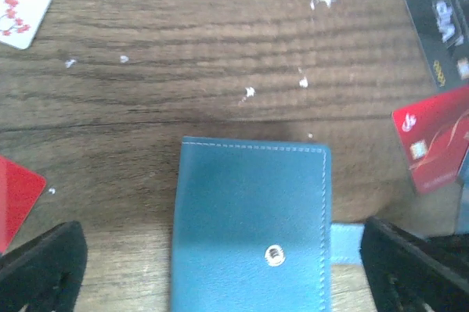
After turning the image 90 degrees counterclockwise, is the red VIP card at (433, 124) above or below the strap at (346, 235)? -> above
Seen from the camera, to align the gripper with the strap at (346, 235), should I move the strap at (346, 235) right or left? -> left
